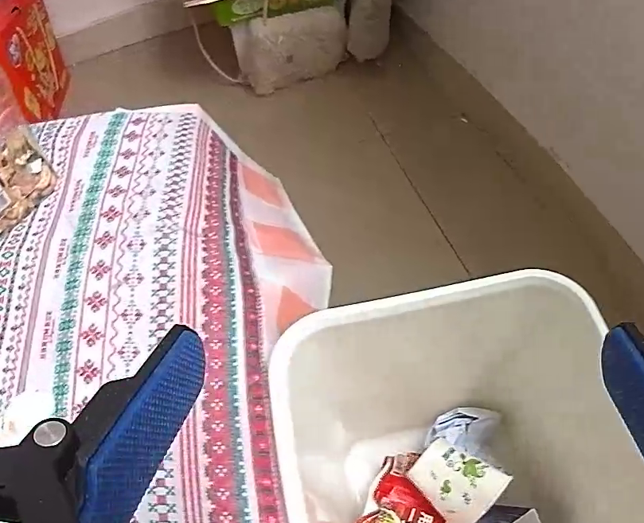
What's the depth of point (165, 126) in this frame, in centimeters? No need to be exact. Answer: 48 centimeters
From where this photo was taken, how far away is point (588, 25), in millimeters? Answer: 476 millimeters
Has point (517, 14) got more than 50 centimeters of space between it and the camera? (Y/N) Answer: Y
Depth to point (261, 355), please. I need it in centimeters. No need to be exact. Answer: 33 centimeters
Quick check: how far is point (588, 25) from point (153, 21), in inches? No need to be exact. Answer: 42 inches
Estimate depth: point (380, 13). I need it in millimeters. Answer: 850 millimeters
